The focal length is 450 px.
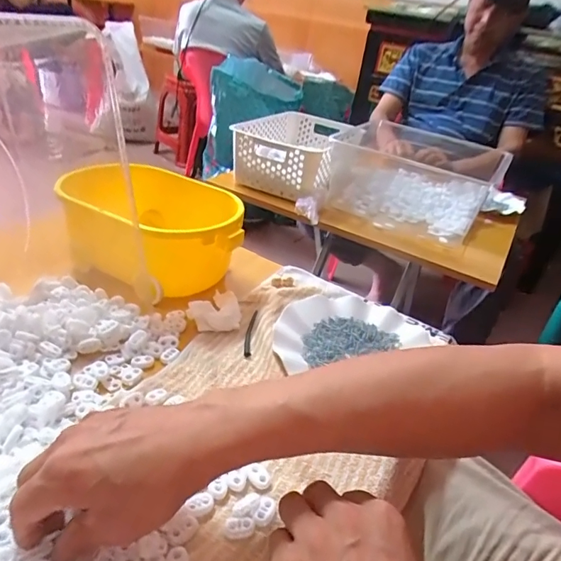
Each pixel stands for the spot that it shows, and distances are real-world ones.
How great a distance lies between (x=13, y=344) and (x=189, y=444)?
0.239m

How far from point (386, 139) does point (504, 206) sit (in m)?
0.397

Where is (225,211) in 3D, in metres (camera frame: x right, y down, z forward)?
(-0.075, -0.095, 0.625)

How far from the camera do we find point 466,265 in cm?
80.3

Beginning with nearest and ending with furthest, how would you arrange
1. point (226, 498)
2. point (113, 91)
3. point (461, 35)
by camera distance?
point (226, 498) → point (461, 35) → point (113, 91)

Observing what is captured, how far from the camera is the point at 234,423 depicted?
28.1 cm

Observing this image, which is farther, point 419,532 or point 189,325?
point 189,325

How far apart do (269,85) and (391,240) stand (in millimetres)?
1194

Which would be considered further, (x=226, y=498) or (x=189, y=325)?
(x=189, y=325)

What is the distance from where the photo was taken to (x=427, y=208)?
988 mm

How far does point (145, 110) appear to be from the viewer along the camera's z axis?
8.861 ft

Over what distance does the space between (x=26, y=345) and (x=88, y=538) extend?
0.206m

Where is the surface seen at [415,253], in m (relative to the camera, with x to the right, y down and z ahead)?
(0.239, -0.048, 0.801)

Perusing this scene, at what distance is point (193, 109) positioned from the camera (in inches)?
87.31

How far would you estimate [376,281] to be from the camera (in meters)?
1.644

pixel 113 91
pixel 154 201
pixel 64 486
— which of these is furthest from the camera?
pixel 113 91

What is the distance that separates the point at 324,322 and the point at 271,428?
27.1cm

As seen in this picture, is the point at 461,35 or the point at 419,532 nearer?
the point at 419,532

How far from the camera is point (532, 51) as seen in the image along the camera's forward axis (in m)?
1.650

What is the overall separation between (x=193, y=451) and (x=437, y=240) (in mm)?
709

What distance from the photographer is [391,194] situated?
1.003 meters

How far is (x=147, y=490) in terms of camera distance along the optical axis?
26.3 centimetres

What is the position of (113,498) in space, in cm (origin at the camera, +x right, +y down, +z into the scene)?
(-9.6, 12.5, 25.9)
